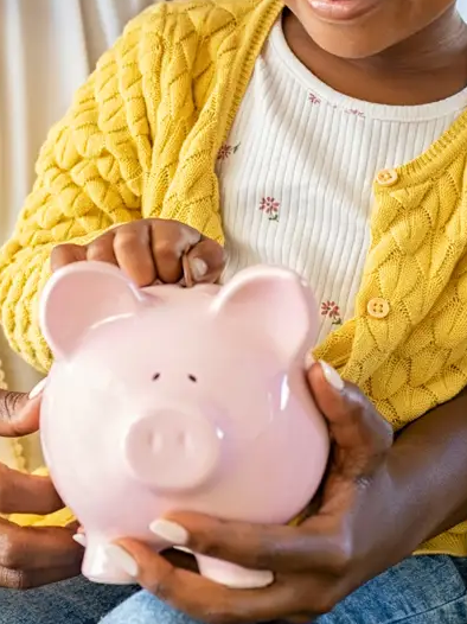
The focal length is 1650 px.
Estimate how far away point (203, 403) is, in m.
0.949
